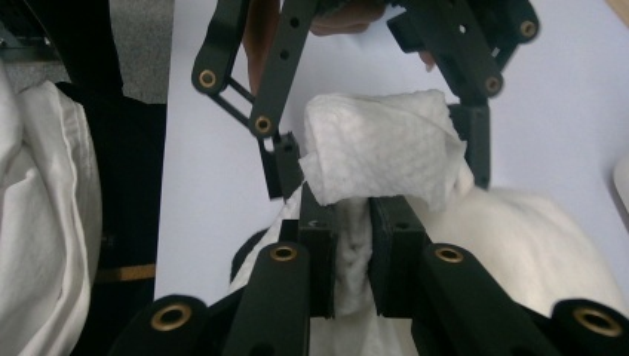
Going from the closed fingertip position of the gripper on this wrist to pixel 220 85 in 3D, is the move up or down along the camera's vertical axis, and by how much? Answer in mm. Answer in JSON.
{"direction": "up", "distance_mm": 38}

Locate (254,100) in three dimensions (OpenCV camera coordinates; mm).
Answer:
(-21, -27, 113)

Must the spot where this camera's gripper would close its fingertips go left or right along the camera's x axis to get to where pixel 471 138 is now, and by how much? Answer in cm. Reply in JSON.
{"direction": "right", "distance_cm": 5.3}

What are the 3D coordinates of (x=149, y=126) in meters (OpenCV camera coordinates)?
(-0.180, -0.056, 0.349)

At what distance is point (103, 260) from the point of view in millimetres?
289

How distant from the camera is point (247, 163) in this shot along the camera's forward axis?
0.242m

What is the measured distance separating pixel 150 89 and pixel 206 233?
3.594 feet

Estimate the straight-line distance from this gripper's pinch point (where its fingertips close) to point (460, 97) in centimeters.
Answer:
6.4

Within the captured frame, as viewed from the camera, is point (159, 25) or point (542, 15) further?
point (159, 25)

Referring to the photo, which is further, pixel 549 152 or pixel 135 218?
pixel 135 218

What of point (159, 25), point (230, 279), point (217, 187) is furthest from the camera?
point (159, 25)

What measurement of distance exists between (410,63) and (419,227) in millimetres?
277

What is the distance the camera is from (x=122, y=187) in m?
0.309

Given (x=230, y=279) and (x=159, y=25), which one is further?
(x=159, y=25)

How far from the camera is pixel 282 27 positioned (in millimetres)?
105

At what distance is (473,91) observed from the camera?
0.399 ft

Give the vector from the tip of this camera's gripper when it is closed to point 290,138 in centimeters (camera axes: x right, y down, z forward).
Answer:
(-1.7, -2.1, 0.2)

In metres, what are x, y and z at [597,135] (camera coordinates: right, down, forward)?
(0.258, -0.039, 0.293)

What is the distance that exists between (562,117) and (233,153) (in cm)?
30.1

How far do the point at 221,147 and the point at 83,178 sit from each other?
133 millimetres

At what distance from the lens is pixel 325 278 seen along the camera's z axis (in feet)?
0.241

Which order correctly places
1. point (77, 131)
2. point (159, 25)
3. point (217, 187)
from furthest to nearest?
point (159, 25) > point (77, 131) > point (217, 187)

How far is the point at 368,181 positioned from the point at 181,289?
0.163m

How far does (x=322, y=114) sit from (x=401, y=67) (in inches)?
10.11

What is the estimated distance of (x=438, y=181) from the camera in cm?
8.6

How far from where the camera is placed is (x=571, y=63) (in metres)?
0.337

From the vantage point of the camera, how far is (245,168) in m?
0.240
